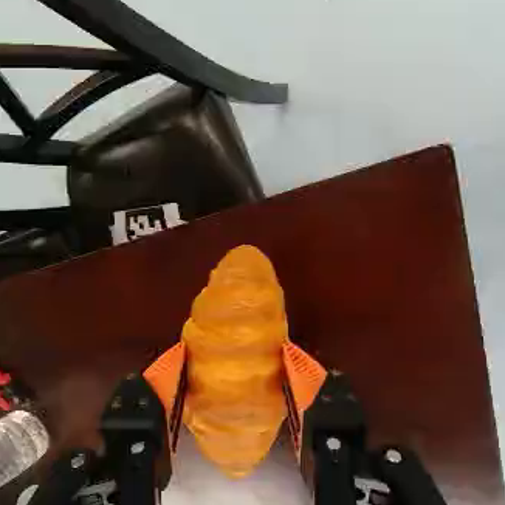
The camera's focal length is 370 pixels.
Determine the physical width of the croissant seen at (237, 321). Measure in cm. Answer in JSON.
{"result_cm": 4.6}

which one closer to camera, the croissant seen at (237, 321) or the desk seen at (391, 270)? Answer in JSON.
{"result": "croissant"}

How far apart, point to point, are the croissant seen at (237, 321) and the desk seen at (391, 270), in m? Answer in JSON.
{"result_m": 0.099}

